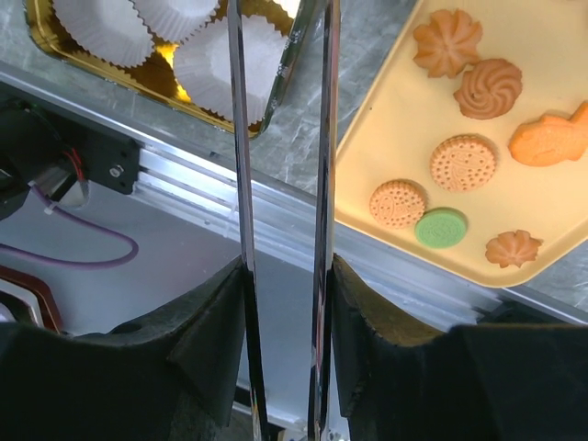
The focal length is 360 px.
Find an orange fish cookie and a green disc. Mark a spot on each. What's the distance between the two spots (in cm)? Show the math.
Orange fish cookie: pixel (554, 140), depth ≈ 25.0 cm
Green disc: pixel (442, 229), depth ≈ 32.7 cm
Offset in the image plane ≈ 8.1 cm
Depth offset = 32.7 - 25.0 = 7.7 cm
Total distance = √(offset in the image plane² + depth offset²) = √(8.1² + 7.7²) = 11.2 cm
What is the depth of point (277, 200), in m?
0.358
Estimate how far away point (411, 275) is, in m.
0.387
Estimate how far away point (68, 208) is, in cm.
42.4
